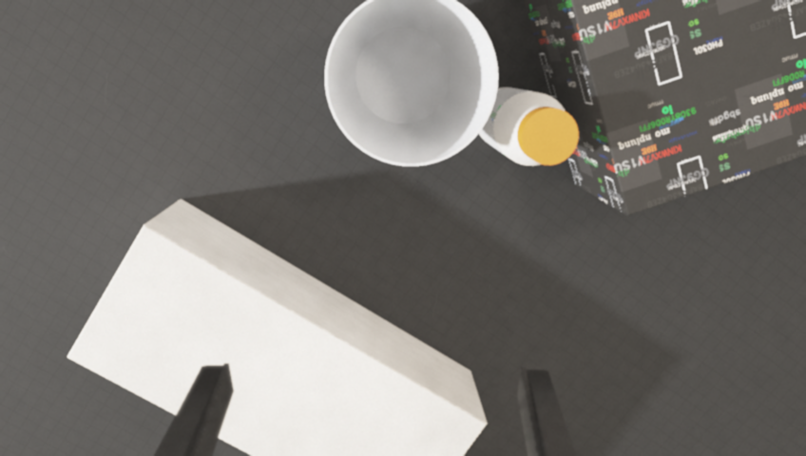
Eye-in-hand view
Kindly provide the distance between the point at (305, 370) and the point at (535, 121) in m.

0.214

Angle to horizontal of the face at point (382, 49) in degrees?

0

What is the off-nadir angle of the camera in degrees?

14

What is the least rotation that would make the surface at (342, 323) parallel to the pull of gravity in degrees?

0

